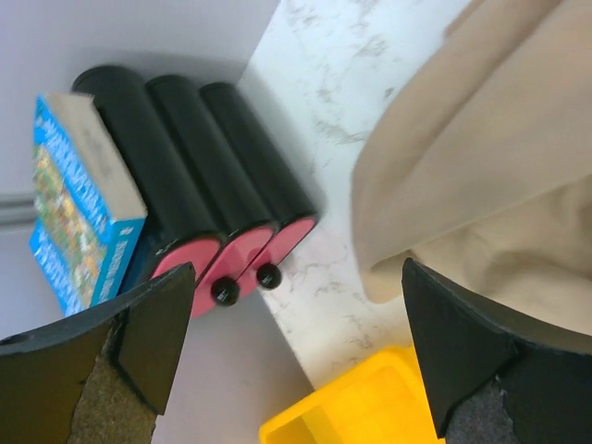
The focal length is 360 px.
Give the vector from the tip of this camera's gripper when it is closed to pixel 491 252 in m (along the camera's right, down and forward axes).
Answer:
(0.132, 0.001, 0.097)

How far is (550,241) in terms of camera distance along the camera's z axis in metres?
0.247

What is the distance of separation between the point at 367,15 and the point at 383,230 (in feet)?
0.685

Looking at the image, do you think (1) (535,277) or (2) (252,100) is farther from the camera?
(2) (252,100)

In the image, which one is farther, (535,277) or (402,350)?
(402,350)

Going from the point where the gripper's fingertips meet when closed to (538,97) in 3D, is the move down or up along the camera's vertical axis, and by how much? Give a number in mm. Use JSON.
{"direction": "up", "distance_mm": 79}

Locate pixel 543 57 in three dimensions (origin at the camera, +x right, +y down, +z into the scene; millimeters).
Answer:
(115, -79, 171)

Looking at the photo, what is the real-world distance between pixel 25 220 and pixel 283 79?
33.6cm

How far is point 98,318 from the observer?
87mm

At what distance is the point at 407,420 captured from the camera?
34.8cm

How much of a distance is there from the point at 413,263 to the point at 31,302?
404 millimetres

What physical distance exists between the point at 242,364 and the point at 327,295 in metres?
0.151

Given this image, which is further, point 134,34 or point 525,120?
point 134,34

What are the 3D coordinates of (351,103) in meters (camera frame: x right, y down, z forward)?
(0.048, -0.114, 0.342)

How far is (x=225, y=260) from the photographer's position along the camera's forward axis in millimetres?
330

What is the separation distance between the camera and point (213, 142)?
34.3 centimetres

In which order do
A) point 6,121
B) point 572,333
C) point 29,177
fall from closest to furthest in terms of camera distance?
point 572,333
point 6,121
point 29,177

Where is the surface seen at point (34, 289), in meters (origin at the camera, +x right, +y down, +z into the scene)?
(-0.285, 0.071, 0.383)

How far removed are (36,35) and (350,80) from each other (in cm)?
25.9

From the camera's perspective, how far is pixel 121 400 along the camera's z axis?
9.0cm

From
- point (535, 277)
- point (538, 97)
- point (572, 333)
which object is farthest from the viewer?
point (535, 277)

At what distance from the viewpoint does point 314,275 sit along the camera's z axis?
408 mm

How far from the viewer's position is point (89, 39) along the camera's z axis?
0.305 metres

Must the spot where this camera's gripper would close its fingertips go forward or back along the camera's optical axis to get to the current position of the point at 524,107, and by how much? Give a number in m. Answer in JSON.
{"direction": "forward", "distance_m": 0.026}

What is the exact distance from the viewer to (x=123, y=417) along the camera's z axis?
9.1 centimetres

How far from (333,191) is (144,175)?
0.180 m

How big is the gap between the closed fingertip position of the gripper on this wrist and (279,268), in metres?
0.299
